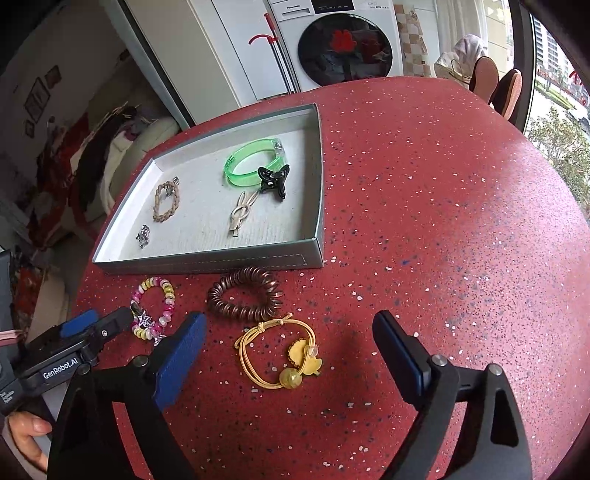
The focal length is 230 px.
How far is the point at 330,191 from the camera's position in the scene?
0.658 feet

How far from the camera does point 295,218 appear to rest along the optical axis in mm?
192

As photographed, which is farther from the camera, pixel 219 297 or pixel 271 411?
pixel 219 297

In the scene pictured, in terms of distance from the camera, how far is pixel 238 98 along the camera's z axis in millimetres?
862

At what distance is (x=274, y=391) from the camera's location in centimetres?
12.7

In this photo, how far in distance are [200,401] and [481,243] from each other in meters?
0.247

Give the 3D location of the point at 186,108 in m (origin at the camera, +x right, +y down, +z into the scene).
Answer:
(-0.507, -0.715, 0.870)

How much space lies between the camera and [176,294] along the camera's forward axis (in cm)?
19.1

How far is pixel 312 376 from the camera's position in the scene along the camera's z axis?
12.6 cm

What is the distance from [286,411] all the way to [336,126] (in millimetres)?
306

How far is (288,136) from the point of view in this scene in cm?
27.0

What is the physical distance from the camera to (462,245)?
0.136 m

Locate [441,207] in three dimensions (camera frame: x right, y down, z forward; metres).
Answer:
(0.130, -0.039, 0.158)

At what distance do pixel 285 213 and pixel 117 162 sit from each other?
1.096 m

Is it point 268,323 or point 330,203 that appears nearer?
point 268,323

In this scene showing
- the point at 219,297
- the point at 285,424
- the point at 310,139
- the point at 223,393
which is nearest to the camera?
the point at 285,424

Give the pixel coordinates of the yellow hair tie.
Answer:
[280, 354]

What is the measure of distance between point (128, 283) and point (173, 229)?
0.291 ft
